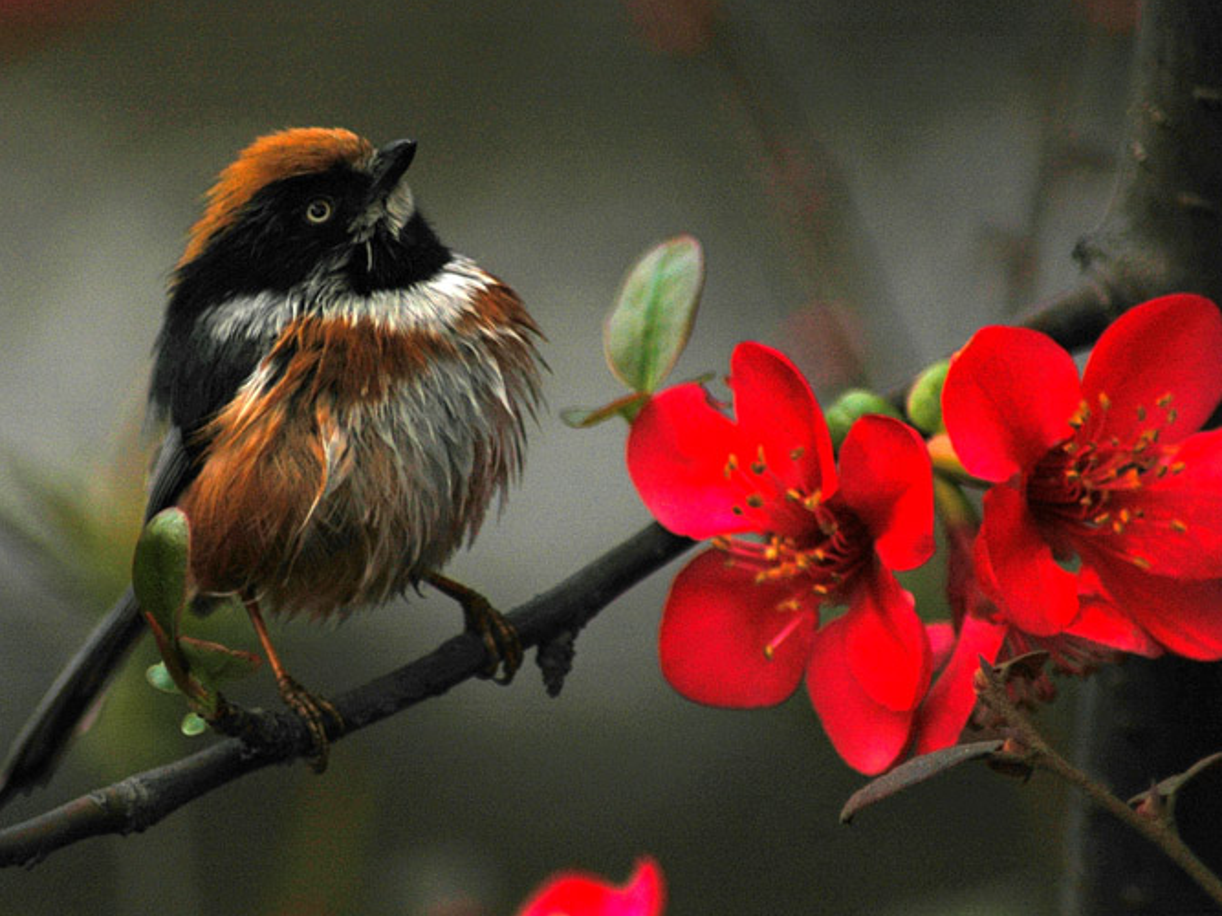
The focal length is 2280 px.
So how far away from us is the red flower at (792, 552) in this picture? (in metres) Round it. roughly 0.25 metres
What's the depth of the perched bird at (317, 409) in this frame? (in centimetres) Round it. roughly 29 centimetres
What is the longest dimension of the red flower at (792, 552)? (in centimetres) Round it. roughly 5 centimetres
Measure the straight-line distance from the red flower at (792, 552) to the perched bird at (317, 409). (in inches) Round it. roughly 3 inches
